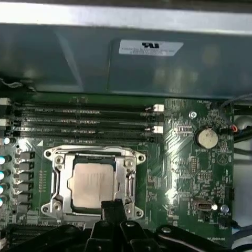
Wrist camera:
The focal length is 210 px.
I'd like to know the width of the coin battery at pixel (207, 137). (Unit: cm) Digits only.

2.2

